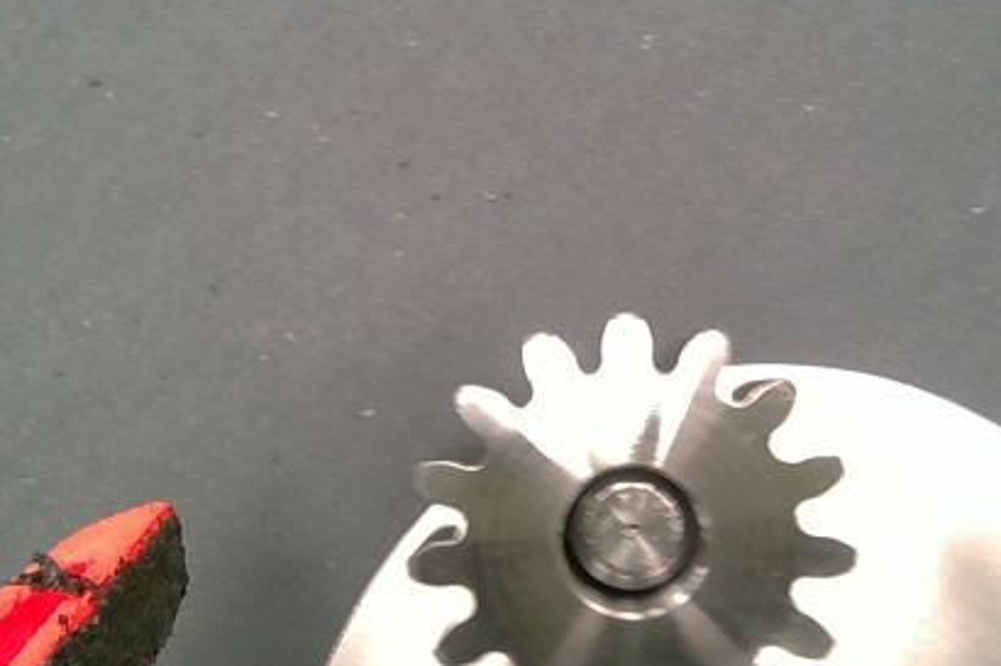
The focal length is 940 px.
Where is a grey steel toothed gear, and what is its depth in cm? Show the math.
Position in the image: (628, 537)
Endpoints: (430, 540), (838, 540)
Apparent size = 838 - 430 = 408 px
Physical size ≈ 4.5 cm
Distance = focal length * physical size / apparent size = 940 * 4.5 / 408 = 10.4 cm
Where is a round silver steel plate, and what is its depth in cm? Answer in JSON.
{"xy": [916, 523], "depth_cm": 13.8}
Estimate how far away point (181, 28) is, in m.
0.149
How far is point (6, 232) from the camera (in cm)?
14.5
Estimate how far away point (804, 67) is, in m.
0.153
